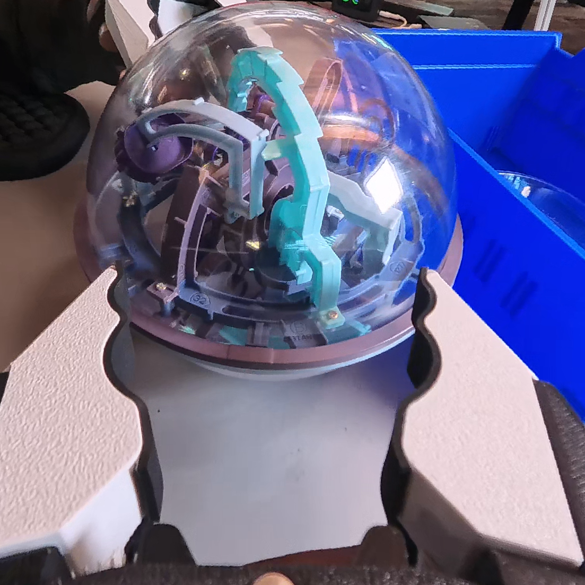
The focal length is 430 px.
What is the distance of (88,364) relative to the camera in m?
0.087

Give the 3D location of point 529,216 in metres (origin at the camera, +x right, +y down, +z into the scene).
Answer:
(0.099, -0.031, 0.184)

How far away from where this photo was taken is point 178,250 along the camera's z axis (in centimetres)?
13.4

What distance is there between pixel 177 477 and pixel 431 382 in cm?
14.2

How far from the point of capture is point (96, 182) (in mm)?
152

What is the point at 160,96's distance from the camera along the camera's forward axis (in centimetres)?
14.5

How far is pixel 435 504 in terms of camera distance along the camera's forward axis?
0.066 m

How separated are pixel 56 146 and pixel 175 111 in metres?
0.249

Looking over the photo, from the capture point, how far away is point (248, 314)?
5.23 inches

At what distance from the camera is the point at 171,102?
13.6 centimetres

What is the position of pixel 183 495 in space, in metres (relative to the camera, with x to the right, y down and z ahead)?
(-0.048, 0.089, 0.182)

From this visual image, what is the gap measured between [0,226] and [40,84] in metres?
0.158

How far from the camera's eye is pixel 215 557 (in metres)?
0.168

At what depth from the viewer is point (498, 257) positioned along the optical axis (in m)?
0.209

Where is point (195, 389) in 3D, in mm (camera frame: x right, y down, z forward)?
(-50, 51, 218)
